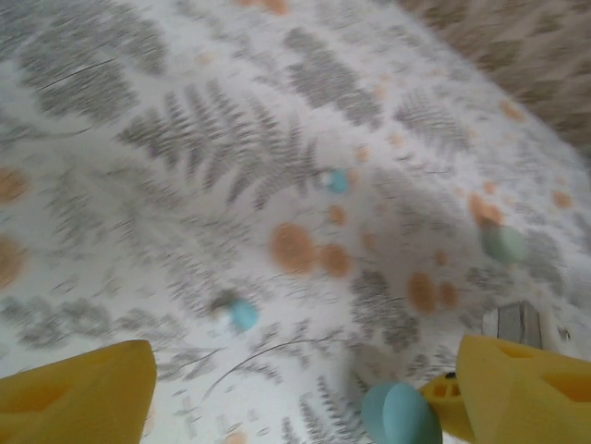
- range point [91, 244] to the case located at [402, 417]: 21.1 centimeters
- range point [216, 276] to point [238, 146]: 9.9 centimeters
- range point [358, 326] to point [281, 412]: 9.0 centimeters
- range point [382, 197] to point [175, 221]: 20.2 centimeters
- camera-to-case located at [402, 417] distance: 22.3 centimeters
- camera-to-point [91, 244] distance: 19.5 centimeters
